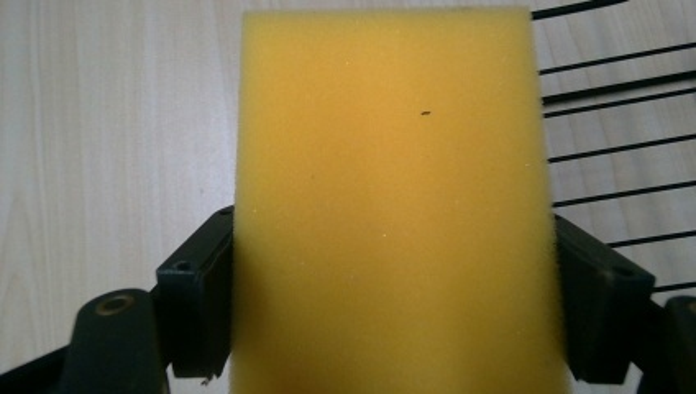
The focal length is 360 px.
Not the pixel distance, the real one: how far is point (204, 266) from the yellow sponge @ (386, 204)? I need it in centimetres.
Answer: 3.8
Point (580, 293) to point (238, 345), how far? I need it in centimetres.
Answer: 7.0
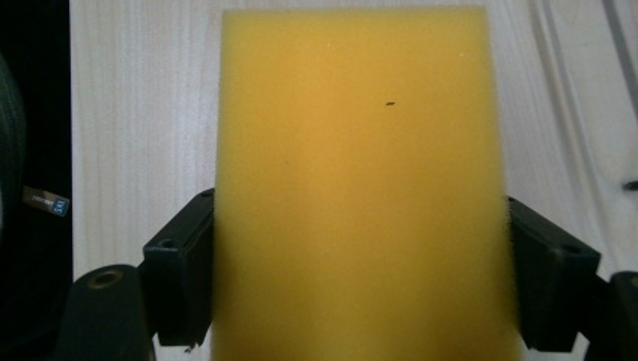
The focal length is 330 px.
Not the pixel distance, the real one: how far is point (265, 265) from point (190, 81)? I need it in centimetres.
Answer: 11.3
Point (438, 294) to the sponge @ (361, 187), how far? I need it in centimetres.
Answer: 2.9
